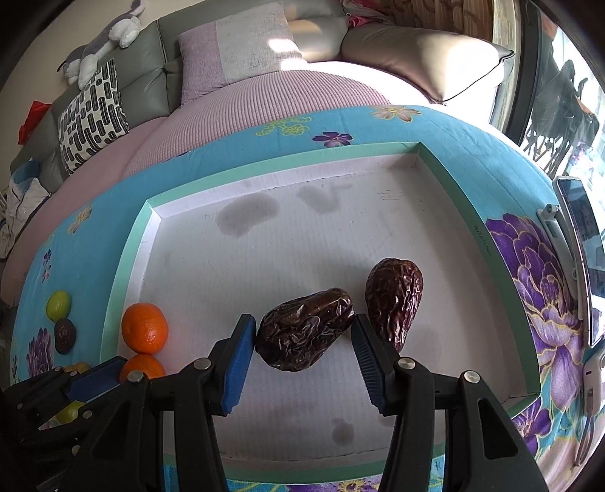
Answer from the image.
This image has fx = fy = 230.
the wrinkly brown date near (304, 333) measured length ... 2.2 inches
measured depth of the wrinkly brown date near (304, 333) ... 4.1 inches
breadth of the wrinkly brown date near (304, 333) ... 1.3 inches
